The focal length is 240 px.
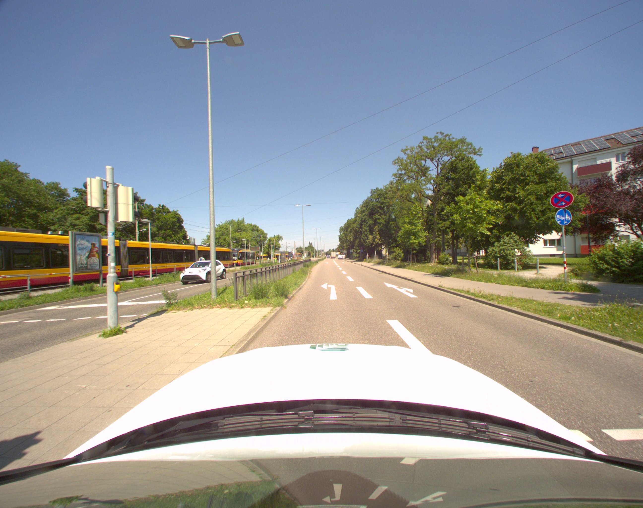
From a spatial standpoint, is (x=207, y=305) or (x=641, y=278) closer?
(x=207, y=305)

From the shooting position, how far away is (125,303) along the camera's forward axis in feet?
30.4

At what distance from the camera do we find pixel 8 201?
47.3m

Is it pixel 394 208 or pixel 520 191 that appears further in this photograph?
pixel 394 208

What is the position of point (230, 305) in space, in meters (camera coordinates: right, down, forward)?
(-2.78, 1.53, 6.99)

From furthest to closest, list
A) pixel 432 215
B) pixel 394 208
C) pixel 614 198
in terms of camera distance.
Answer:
pixel 394 208
pixel 432 215
pixel 614 198

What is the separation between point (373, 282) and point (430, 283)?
118 inches

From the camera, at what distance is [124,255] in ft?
67.3

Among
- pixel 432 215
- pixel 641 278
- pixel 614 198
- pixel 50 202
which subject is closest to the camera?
pixel 641 278

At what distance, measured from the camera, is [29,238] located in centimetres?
1409

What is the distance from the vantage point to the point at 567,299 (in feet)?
22.8

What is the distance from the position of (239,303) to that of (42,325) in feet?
16.3

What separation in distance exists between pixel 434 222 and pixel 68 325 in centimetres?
2953

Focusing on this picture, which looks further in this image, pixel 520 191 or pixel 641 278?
pixel 520 191

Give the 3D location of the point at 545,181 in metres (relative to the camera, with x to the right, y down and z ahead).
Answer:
(17.59, -5.57, 19.25)

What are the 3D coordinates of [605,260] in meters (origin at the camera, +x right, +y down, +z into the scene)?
(11.94, 0.32, 10.28)

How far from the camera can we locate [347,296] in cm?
903

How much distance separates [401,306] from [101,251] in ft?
49.8

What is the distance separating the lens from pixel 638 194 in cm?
1982

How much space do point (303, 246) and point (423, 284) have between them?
23567 millimetres

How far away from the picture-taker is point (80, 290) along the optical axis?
36.5 ft

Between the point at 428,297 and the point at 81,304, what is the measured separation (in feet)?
44.5

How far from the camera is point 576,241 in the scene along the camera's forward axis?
34.1m
